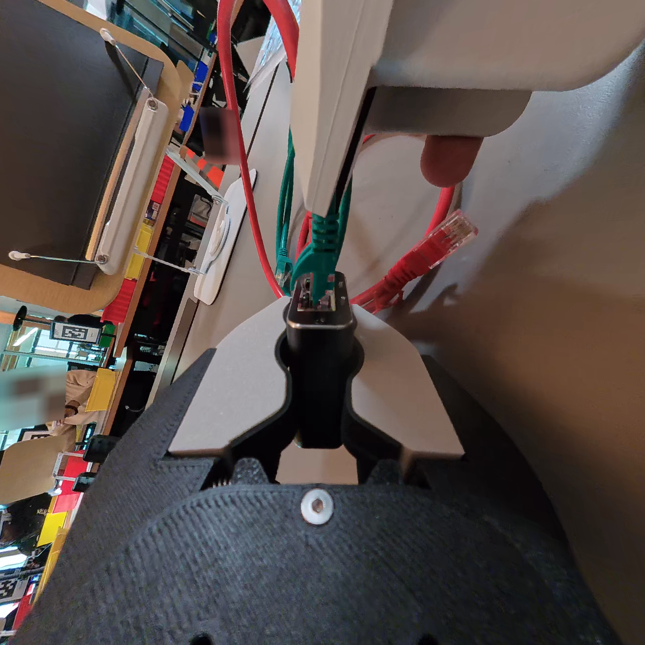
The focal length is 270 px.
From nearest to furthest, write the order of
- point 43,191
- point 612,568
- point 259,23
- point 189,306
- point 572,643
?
point 572,643 → point 612,568 → point 43,191 → point 189,306 → point 259,23

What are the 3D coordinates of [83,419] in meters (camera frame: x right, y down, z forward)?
(-1.709, 0.690, 1.934)

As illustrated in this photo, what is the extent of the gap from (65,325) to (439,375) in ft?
9.438

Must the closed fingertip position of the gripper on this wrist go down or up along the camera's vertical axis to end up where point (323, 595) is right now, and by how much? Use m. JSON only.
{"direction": "down", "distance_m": 0.050}

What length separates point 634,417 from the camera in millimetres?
75

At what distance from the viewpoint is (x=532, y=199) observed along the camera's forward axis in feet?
0.355

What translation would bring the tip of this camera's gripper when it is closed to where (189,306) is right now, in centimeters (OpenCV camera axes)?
(-27.1, -2.4, 41.1)

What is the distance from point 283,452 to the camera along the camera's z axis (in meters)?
0.191

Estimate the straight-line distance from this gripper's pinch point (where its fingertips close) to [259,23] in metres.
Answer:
2.760

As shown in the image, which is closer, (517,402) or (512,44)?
(512,44)

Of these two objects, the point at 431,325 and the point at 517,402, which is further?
the point at 431,325

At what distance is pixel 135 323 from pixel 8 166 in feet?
4.929

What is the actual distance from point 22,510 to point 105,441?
277.7 centimetres

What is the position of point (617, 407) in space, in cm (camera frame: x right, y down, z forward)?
(8.5, 2.4, 7.7)

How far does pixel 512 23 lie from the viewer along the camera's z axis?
0.159ft

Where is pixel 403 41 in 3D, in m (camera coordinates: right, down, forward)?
(0.015, -0.052, 0.051)

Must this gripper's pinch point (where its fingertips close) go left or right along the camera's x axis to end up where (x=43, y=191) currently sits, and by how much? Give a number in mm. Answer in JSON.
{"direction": "left", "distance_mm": 317}

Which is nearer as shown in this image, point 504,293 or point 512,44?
point 512,44

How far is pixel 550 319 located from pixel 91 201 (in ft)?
1.437

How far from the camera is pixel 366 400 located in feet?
0.247

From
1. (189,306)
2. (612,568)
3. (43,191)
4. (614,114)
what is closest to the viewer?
(612,568)

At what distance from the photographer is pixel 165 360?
604 millimetres

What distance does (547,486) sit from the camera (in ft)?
0.277

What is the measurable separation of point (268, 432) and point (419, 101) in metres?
0.107

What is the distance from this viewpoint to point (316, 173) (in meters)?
0.066

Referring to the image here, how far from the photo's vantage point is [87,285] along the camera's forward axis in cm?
32.1

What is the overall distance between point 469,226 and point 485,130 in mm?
31
